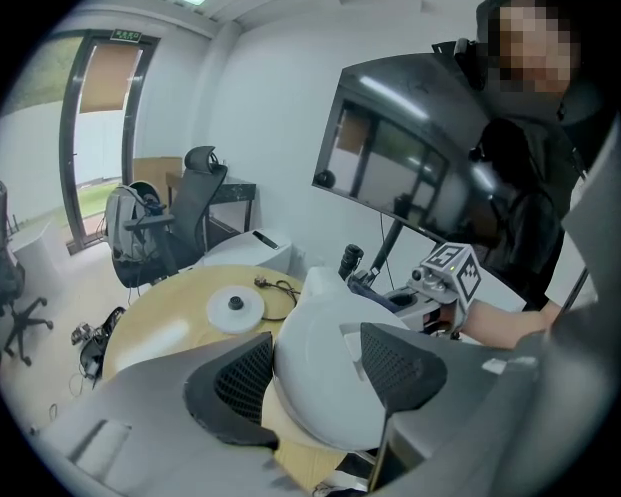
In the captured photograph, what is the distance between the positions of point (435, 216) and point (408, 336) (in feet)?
1.675

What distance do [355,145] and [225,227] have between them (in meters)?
1.392

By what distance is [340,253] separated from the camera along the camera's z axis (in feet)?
3.710

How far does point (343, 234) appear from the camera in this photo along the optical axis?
107.5 cm

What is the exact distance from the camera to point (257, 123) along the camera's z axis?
105.0 cm

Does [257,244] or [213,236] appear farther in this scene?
[213,236]

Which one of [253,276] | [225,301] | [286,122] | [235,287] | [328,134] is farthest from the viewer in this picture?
[286,122]

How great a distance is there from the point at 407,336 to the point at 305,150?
3.933ft

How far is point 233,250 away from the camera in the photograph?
962mm

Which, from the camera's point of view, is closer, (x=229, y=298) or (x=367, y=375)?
(x=367, y=375)

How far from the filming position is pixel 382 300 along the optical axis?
0.603ft

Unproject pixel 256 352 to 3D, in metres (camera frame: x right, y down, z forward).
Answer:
(-0.029, 0.055, 0.068)

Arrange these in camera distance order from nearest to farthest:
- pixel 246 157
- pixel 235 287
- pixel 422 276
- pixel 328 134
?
pixel 422 276, pixel 235 287, pixel 328 134, pixel 246 157

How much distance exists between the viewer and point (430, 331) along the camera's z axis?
16.5 centimetres

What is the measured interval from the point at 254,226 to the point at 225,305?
3.948 feet

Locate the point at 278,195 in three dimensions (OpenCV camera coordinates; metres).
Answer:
(-0.266, -0.442, 1.205)

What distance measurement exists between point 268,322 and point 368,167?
2.161ft

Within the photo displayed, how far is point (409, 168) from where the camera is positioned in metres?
0.436

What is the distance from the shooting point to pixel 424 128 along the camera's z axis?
35.5 centimetres

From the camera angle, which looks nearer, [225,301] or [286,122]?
[225,301]

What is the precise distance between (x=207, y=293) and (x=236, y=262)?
0.546m

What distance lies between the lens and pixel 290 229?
4.125 feet

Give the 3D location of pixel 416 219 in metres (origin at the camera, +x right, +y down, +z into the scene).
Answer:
(0.360, -0.100, 0.447)
